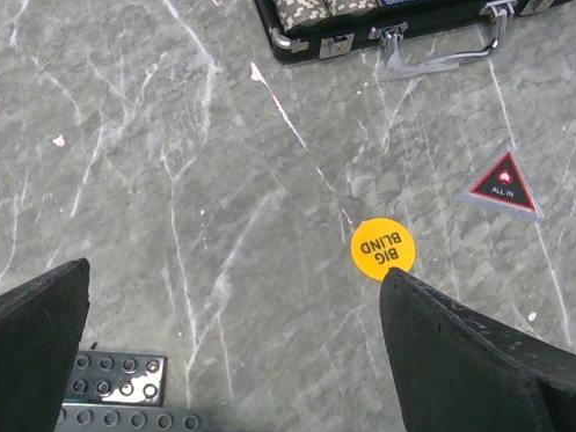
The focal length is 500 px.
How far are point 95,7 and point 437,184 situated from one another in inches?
13.61

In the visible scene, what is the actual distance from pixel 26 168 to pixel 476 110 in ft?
1.264

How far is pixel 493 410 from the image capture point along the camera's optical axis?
8.5 centimetres

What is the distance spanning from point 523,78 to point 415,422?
423mm

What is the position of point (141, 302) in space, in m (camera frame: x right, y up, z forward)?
(-0.109, -0.065, 0.365)

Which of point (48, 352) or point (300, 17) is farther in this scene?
point (300, 17)

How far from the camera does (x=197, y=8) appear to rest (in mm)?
459

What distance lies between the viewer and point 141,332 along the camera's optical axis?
1.176 feet

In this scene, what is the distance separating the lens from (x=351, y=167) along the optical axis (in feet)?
1.370

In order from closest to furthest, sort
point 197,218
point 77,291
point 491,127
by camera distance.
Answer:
point 77,291 → point 197,218 → point 491,127

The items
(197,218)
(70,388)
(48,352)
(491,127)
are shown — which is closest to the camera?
(48,352)

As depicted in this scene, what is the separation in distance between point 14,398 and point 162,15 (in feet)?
1.390

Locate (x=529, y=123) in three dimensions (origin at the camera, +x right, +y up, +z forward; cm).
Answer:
(20.8, 8.0, 44.7)

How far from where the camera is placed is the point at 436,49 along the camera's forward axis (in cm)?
46.5

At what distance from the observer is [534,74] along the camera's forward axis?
1.525 feet

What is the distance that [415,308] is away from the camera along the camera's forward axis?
12.2 cm

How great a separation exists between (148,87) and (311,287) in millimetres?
221

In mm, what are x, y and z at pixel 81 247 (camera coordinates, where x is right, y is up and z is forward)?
(-159, -24, 375)

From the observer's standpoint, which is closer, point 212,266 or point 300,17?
point 212,266

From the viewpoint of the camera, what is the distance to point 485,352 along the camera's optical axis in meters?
0.088

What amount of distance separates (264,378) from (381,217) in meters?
0.154

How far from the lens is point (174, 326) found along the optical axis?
0.362m
